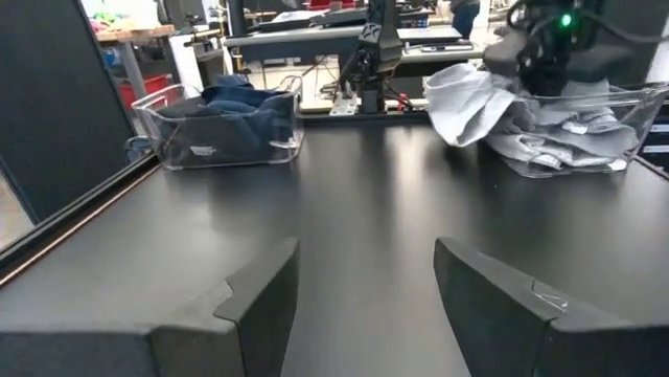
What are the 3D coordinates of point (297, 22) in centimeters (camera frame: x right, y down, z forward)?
(-12.9, -55.0, 108.6)

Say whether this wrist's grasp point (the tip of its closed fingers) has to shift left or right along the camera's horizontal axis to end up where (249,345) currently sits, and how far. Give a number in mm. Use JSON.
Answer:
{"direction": "left", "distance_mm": 27}

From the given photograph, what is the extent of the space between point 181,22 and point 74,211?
3834mm

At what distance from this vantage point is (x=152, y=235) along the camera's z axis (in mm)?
416

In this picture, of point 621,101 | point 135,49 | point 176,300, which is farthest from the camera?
point 135,49

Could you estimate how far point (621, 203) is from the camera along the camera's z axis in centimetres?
39.9

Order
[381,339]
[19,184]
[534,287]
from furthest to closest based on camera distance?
[19,184], [381,339], [534,287]

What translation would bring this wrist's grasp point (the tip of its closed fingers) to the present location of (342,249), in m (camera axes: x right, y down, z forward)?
(-0.005, 0.041, 0.255)

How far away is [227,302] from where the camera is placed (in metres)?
0.066

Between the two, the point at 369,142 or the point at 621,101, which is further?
the point at 369,142

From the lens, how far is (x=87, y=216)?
0.465 meters

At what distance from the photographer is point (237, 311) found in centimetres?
6.3

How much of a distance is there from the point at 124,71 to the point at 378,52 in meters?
3.192

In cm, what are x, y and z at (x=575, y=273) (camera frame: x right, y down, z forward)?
(21.7, 7.3, 30.6)

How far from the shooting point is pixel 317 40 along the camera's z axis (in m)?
0.959

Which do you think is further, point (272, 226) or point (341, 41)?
point (341, 41)

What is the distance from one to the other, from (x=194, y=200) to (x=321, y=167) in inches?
7.78

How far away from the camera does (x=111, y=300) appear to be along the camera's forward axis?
0.322 m

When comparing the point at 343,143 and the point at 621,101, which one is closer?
the point at 621,101

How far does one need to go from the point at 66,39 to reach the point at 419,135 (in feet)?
5.729

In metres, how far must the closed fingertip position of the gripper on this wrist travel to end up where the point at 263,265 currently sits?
0.038

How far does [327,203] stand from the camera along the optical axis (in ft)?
1.475

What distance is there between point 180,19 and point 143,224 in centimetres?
389.9

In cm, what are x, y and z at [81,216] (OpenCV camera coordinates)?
(-35.5, 3.1, 46.5)

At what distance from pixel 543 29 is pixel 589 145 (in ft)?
0.509

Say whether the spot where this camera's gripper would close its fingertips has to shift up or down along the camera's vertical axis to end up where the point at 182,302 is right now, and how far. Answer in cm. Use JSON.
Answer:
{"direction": "down", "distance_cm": 8.2}

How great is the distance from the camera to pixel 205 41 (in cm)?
361.0
